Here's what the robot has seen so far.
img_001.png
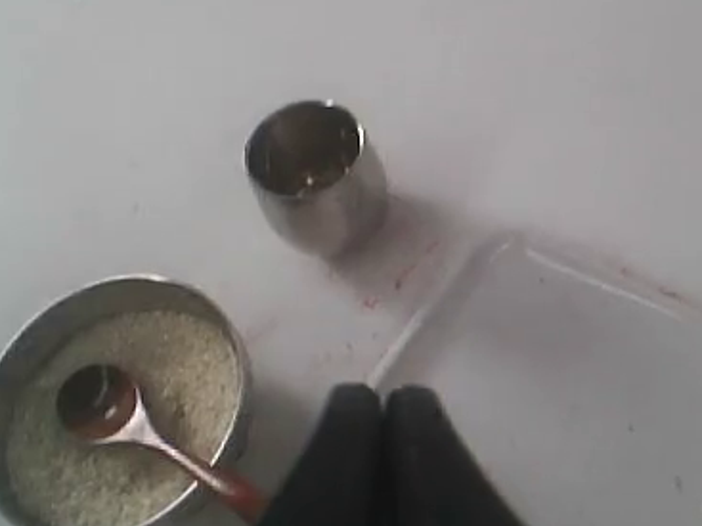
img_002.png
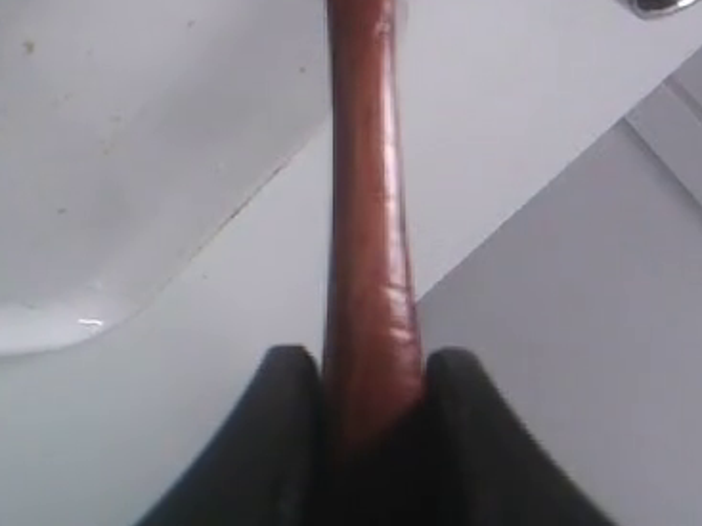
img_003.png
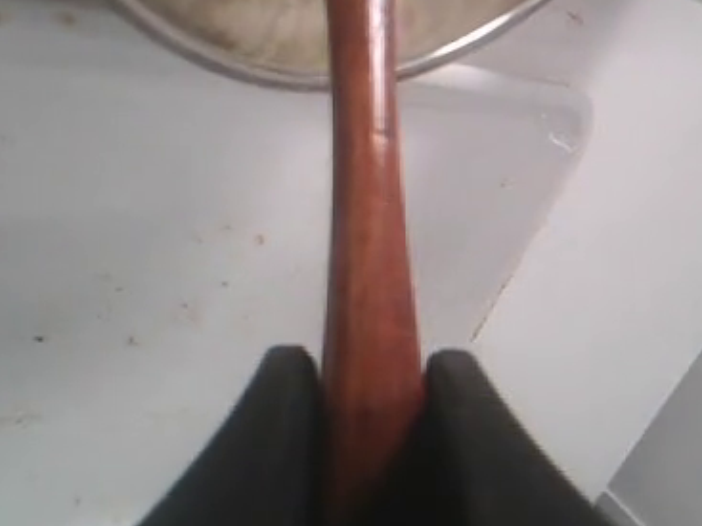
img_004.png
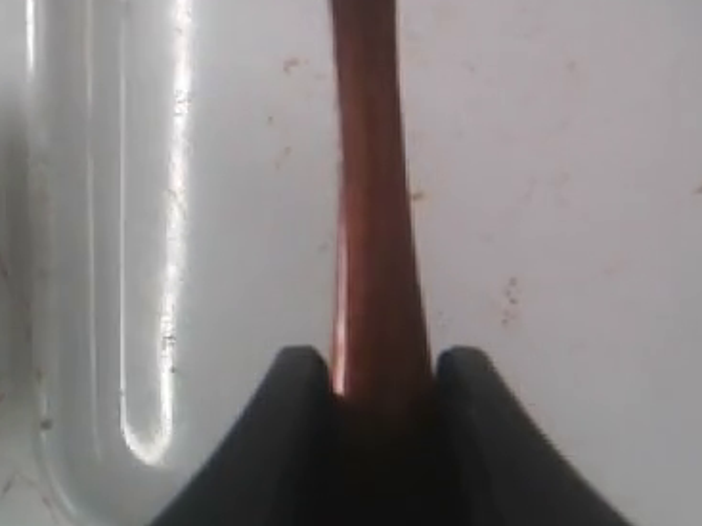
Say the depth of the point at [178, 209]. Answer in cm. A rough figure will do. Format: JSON {"estimate_cm": 26}
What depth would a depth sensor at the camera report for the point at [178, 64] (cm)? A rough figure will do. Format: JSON {"estimate_cm": 25}
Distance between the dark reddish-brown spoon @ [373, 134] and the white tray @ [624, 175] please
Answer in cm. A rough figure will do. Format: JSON {"estimate_cm": 14}
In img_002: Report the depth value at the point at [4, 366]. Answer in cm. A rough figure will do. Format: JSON {"estimate_cm": 38}
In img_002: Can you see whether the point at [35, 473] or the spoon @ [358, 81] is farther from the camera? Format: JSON {"estimate": "point at [35, 473]"}
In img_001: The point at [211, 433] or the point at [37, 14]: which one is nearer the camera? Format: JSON {"estimate": "point at [211, 433]"}
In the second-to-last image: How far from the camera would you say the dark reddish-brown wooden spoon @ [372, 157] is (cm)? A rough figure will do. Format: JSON {"estimate_cm": 11}
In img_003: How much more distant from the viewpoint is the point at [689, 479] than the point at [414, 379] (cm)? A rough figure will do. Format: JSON {"estimate_cm": 108}
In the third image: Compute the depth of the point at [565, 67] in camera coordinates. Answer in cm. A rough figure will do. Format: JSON {"estimate_cm": 33}
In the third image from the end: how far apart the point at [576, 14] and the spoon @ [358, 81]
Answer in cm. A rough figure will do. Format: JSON {"estimate_cm": 36}
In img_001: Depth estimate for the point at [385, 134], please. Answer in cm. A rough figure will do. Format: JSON {"estimate_cm": 61}
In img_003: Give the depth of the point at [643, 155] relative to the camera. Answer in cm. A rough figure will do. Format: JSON {"estimate_cm": 41}
